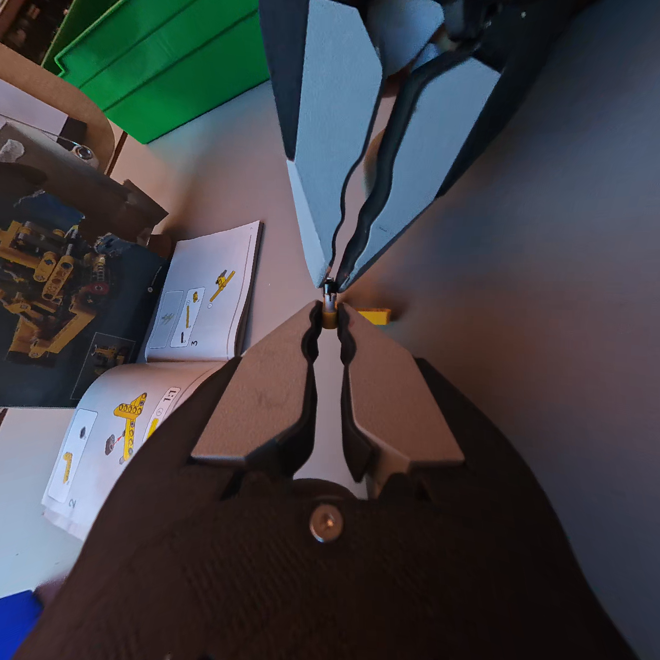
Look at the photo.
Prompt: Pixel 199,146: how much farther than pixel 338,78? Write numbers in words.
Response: two hundred twenty-nine millimetres

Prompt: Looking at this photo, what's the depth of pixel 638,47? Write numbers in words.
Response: one hundred fifty-two millimetres

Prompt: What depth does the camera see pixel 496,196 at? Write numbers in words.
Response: one hundred sixty-one millimetres

